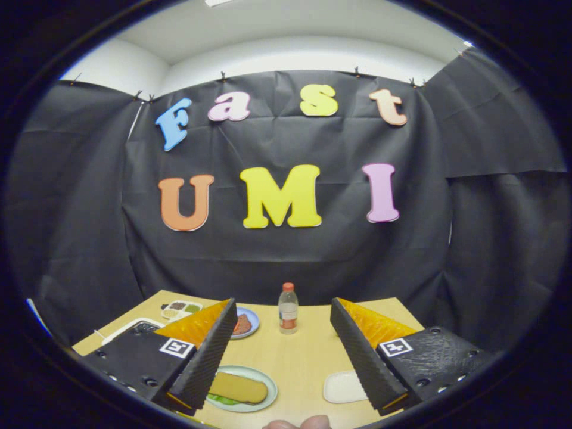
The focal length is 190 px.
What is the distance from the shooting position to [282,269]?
0.845 m

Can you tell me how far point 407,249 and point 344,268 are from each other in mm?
346

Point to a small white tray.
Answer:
(344, 386)

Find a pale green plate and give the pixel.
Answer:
(270,386)

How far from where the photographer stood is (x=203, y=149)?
33.99 inches

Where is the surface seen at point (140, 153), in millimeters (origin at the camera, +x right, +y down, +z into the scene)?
(-851, -418, 826)

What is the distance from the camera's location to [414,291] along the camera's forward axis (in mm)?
777

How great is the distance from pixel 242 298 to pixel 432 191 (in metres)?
1.138

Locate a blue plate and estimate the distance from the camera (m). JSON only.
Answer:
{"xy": [249, 323], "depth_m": 0.571}

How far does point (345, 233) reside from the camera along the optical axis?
2.722 ft

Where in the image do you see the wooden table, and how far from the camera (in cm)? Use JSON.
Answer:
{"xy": [298, 357], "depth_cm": 40.1}

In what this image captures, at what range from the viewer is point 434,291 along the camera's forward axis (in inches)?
28.52

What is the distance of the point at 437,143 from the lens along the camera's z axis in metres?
0.709

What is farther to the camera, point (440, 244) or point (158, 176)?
point (158, 176)

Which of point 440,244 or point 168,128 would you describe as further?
point 168,128

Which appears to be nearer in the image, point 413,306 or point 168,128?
point 413,306

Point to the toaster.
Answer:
[140,327]

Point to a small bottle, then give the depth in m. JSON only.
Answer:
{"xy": [288, 308], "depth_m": 0.519}

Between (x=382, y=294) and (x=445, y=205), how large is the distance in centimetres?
63.1

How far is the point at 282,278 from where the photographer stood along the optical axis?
846 millimetres

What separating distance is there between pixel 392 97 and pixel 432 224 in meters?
0.826

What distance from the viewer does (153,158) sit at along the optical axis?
852mm

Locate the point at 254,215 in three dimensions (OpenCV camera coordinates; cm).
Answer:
(-14.1, 0.7, 86.0)
